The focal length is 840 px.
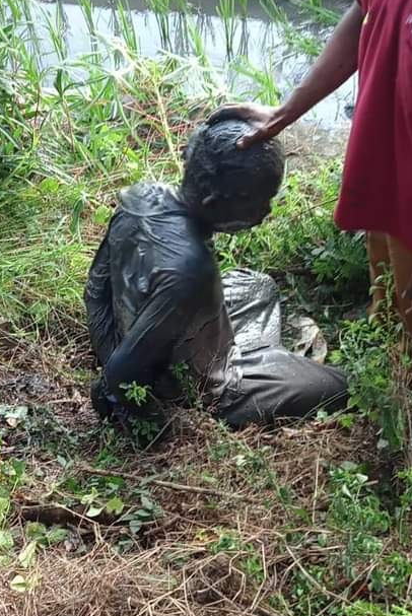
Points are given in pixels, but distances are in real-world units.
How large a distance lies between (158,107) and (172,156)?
37cm

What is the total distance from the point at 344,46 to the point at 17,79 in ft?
5.26

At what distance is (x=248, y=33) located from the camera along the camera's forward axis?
469 cm

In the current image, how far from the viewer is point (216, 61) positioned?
457 cm

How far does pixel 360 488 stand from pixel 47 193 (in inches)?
72.0

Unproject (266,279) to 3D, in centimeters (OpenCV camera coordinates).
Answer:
(20, -9, 279)

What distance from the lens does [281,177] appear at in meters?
2.07

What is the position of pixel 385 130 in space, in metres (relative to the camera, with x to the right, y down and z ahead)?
(0.45, -0.45, 2.11)

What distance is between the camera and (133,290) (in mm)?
2174

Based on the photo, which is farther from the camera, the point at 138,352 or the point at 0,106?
the point at 0,106

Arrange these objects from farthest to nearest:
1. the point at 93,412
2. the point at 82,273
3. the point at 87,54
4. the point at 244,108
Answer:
1. the point at 87,54
2. the point at 82,273
3. the point at 93,412
4. the point at 244,108

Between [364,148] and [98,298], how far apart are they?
0.86m

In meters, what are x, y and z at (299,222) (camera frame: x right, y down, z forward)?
(0.34, -0.31, 3.05)

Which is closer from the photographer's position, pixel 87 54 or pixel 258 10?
pixel 87 54

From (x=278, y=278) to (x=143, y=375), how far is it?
3.21ft

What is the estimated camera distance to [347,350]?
91.8 inches

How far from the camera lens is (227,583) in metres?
1.91

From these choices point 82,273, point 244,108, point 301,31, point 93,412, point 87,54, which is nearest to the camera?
point 244,108

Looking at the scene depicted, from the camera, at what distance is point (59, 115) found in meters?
3.65

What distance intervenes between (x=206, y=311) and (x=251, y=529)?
58 centimetres

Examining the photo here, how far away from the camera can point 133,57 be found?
154 inches

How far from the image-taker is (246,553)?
6.36 ft

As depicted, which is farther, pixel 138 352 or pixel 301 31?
pixel 301 31
